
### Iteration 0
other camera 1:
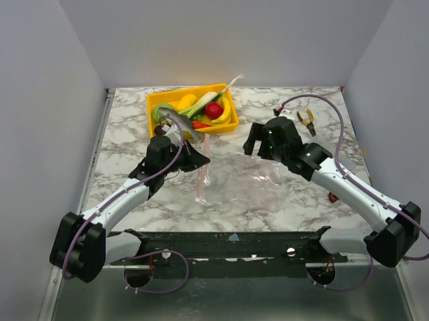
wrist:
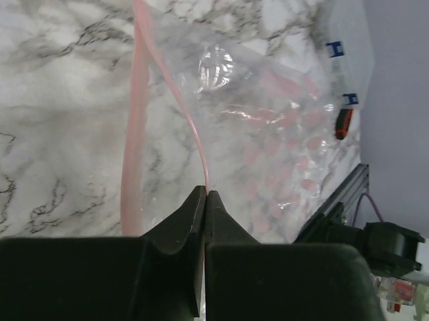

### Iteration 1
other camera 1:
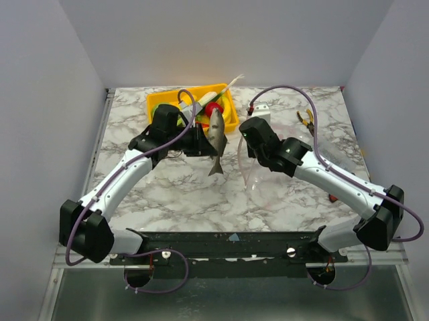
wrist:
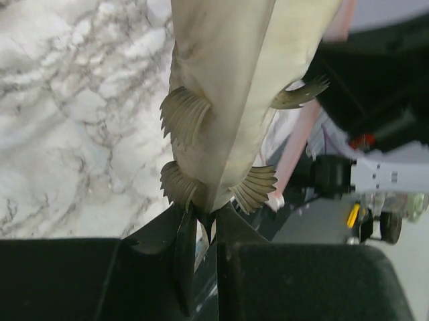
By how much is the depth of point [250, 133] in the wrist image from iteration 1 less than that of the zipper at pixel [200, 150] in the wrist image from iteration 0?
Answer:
0.160 m
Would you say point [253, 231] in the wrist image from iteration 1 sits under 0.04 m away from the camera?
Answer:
no
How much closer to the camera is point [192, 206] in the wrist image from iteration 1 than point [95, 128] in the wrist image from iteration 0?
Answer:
0.064 m
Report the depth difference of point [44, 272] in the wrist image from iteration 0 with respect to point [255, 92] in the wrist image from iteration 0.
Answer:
-0.290 m
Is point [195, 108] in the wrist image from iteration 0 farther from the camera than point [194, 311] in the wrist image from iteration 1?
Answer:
no
